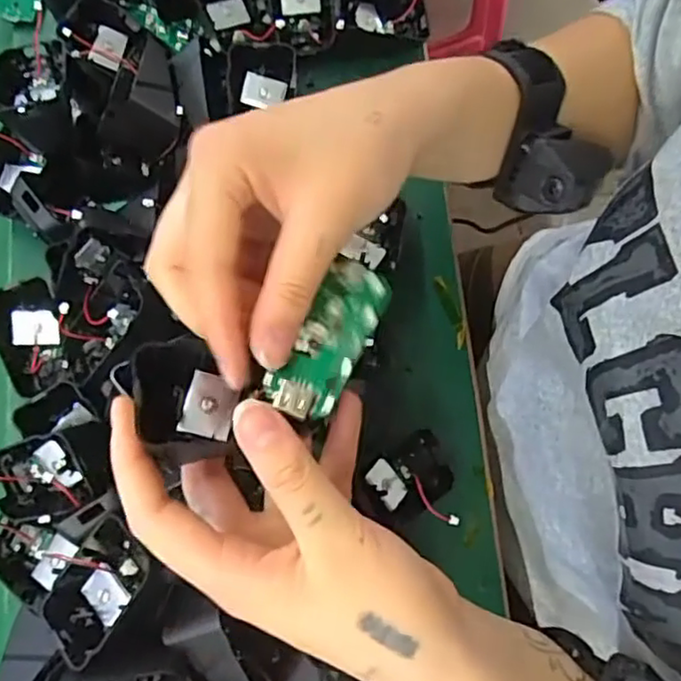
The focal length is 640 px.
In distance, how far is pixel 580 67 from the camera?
0.333m

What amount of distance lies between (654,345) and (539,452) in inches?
5.99

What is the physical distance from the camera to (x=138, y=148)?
41.1 centimetres

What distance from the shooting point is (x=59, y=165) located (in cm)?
41.4

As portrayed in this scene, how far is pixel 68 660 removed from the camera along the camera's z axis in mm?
319

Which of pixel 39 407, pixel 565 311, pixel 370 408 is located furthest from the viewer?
pixel 370 408

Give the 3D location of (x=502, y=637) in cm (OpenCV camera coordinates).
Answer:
(6.3, 11.7, 25.4)

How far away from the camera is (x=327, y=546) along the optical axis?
217 mm

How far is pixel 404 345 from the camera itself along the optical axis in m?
0.421

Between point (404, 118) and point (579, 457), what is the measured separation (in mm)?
208

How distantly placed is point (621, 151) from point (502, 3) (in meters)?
0.819

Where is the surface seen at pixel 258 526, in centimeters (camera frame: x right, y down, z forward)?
(-3.3, 7.4, 25.7)

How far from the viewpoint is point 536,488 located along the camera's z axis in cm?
39.4

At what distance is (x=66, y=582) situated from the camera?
0.337 metres

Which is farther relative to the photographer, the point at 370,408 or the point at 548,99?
the point at 370,408

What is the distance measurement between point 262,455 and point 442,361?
220 mm

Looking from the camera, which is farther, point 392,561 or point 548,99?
point 548,99

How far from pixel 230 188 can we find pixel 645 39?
0.230m

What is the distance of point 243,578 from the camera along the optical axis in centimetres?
22.4

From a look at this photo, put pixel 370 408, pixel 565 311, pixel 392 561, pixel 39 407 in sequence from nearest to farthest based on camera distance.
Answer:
1. pixel 392 561
2. pixel 565 311
3. pixel 39 407
4. pixel 370 408

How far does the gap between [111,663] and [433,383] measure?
24.1 cm

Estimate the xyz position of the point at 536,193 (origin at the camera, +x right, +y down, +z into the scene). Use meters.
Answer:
(0.087, -0.066, 0.290)
